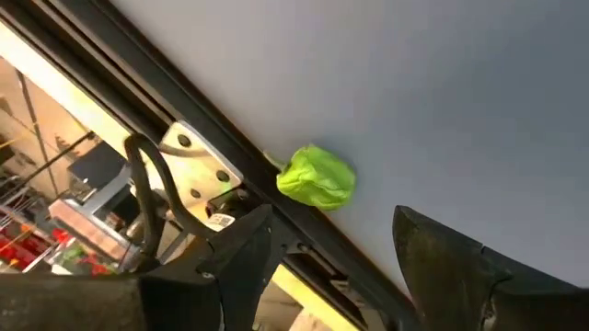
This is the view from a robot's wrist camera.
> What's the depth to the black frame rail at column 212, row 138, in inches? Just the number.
6.7
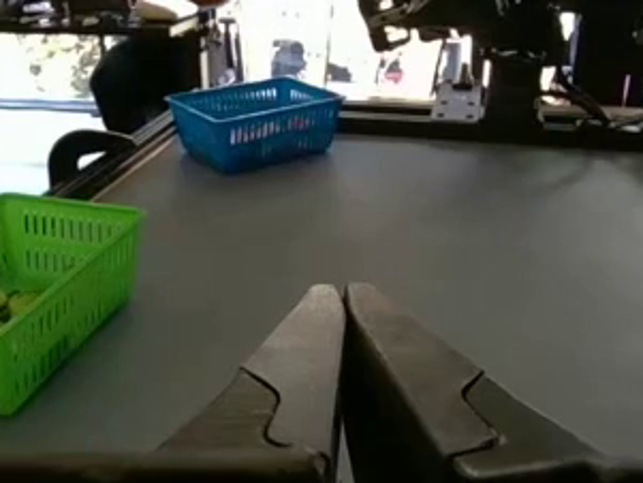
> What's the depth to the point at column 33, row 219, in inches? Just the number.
17.9
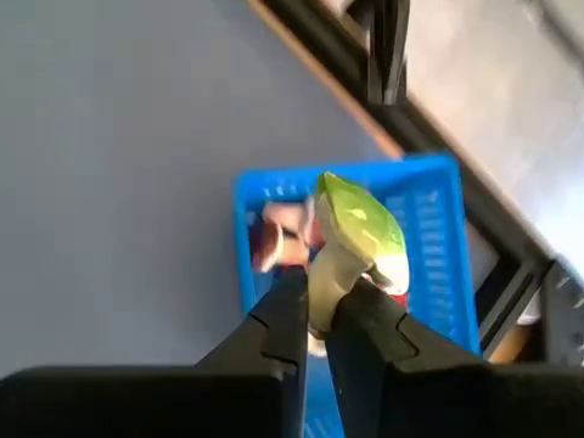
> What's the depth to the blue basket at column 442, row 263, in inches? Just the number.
8.6
